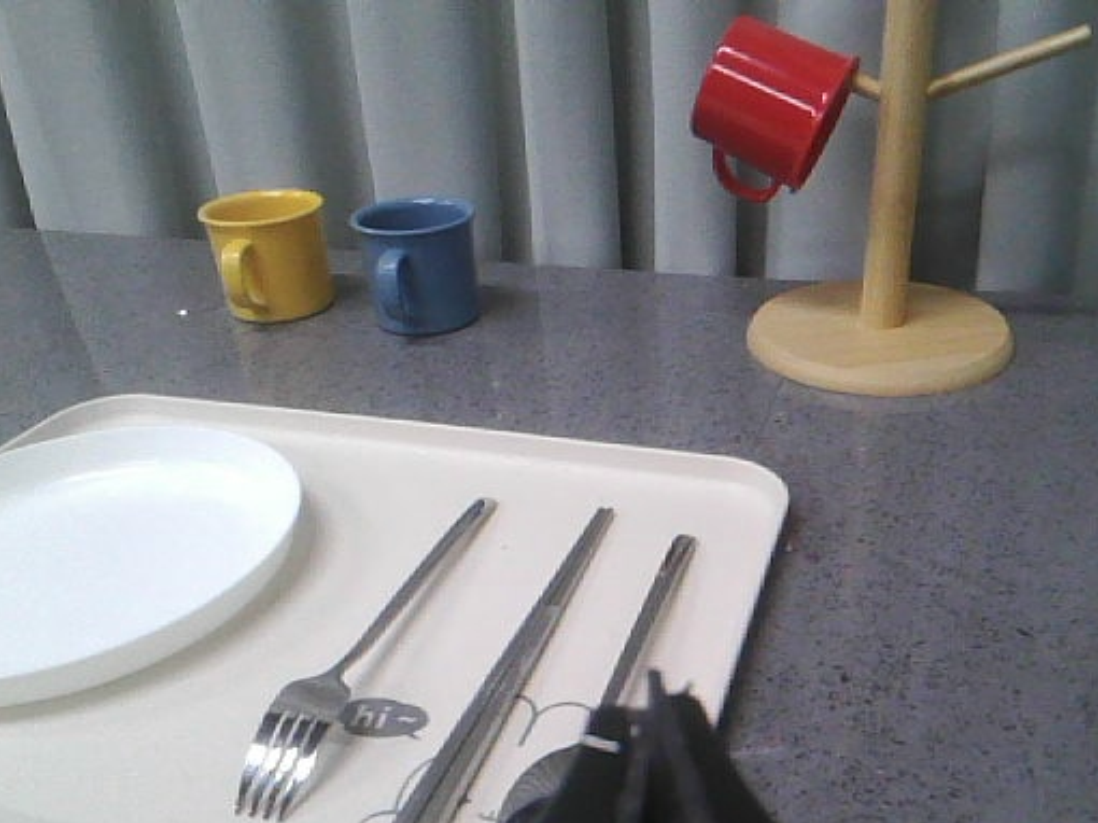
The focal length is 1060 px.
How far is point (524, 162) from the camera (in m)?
0.748
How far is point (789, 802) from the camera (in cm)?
32.0
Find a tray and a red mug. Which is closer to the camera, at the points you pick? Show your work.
Tray: pixel (108, 780), depth ≈ 33.7 cm
Red mug: pixel (773, 91), depth ≈ 53.7 cm
Compare the depths: 33.7 < 53.7
Closer to the camera: tray
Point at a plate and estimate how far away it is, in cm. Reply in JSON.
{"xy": [104, 548], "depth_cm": 45.0}
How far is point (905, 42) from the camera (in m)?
0.529
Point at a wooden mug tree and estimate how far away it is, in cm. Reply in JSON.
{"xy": [883, 335], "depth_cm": 59.4}
